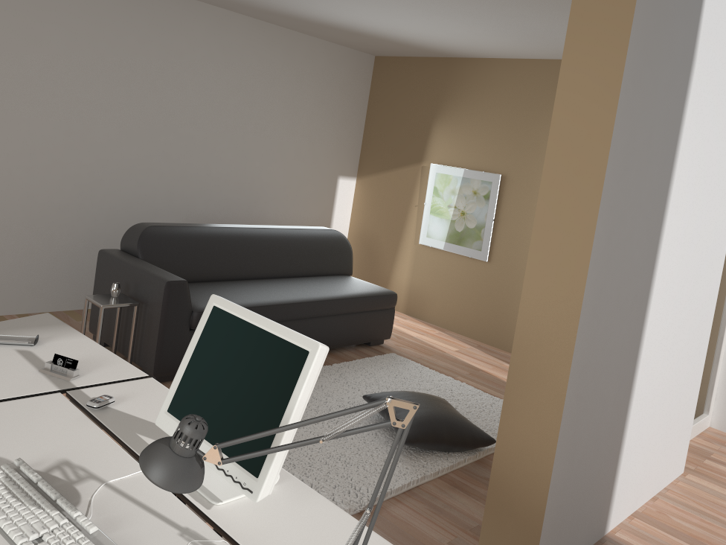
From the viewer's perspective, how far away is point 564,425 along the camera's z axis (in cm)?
260

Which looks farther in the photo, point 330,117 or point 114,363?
point 330,117

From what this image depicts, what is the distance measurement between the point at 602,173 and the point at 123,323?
10.3 ft

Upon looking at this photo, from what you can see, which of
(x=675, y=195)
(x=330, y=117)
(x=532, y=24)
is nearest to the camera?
(x=675, y=195)

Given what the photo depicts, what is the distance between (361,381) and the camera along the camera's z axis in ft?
15.1

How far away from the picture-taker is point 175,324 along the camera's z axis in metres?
4.03

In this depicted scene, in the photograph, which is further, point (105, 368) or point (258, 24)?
point (258, 24)

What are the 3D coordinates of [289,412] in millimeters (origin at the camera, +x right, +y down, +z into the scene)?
(-172, 324, 1586)

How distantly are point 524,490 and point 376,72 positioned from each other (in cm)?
523

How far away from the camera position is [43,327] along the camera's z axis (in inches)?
106

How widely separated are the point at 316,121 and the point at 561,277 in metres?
4.50

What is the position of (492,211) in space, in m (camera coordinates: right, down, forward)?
(1.19, -0.56, 6.00)

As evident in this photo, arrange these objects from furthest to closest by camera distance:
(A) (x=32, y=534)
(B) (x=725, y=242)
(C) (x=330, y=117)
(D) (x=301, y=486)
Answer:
(C) (x=330, y=117), (B) (x=725, y=242), (D) (x=301, y=486), (A) (x=32, y=534)

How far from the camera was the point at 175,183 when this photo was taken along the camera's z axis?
5595mm

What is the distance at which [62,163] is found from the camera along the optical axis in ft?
16.0

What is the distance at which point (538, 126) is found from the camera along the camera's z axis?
5679 mm

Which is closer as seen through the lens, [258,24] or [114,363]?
[114,363]

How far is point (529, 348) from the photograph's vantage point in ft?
8.67

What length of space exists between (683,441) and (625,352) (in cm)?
135

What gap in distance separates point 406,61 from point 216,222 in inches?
102

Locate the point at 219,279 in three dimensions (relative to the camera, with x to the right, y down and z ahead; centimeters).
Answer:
(-106, 5, 486)

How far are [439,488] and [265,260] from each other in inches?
95.8

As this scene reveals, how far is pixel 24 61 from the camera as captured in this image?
4.49 m
